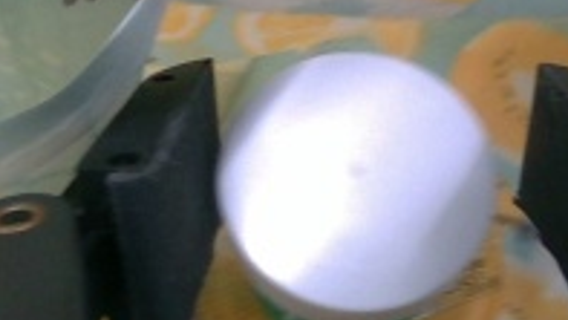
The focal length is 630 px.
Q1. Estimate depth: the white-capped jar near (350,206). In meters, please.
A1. Around 0.090 m.

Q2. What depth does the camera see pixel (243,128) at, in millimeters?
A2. Roughly 92 mm.

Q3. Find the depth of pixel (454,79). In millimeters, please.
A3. Looks like 186 mm.

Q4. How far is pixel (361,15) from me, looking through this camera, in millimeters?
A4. Its depth is about 195 mm.

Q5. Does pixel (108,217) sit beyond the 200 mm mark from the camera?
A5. no

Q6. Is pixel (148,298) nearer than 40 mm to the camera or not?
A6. no

